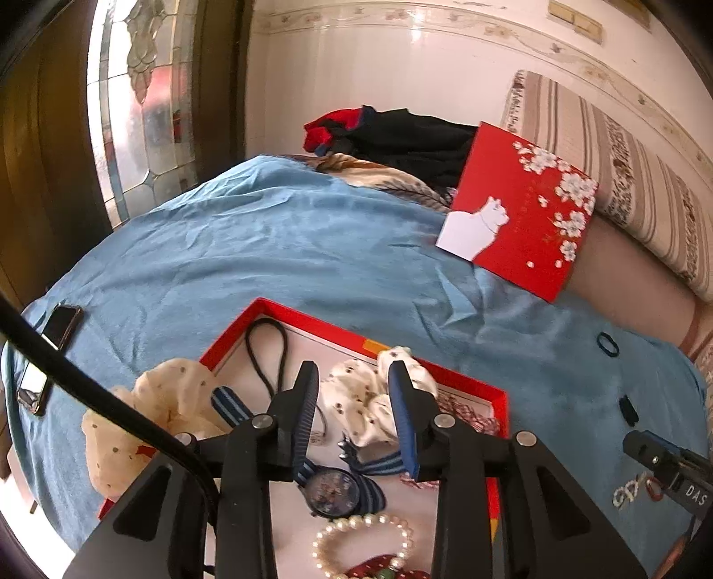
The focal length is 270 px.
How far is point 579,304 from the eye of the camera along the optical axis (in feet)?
1.33

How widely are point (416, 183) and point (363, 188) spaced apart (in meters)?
0.11

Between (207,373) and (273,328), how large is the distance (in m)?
0.09

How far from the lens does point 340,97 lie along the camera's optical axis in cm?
70.4

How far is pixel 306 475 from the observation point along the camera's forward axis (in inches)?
6.30

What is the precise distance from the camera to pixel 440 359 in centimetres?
27.5

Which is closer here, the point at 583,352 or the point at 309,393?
the point at 309,393

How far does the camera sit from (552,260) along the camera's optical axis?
0.36 metres

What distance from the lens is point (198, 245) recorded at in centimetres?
35.5

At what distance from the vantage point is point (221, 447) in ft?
0.22

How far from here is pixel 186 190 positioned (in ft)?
2.51

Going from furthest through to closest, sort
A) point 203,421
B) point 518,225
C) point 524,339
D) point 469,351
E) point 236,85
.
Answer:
point 236,85
point 518,225
point 524,339
point 469,351
point 203,421

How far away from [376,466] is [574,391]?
0.928 ft

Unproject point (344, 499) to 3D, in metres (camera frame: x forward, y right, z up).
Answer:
(0.150, -0.007, -0.136)

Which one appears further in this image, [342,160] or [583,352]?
[342,160]

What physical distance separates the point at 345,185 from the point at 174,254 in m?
0.34

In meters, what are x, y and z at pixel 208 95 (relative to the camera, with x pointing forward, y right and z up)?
(0.623, -0.485, 0.676)
